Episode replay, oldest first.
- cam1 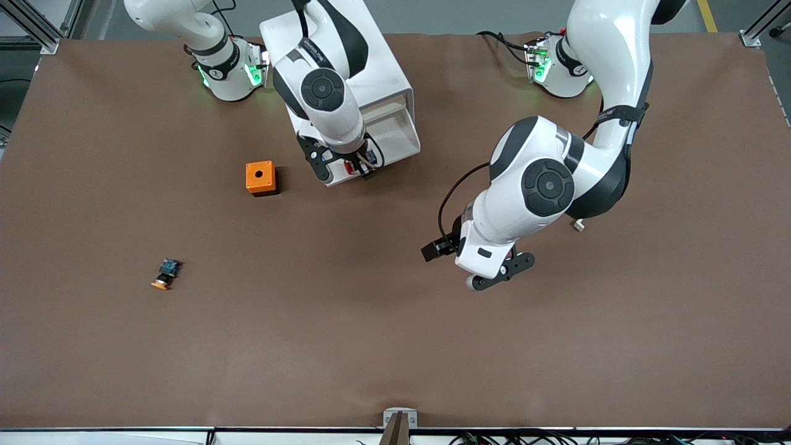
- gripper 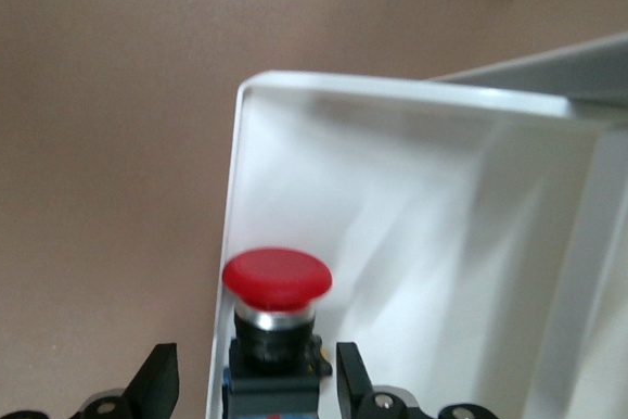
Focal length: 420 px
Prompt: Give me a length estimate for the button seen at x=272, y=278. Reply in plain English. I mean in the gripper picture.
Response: Tip to tip, the button seen at x=272, y=278 measures about 3.6 centimetres.

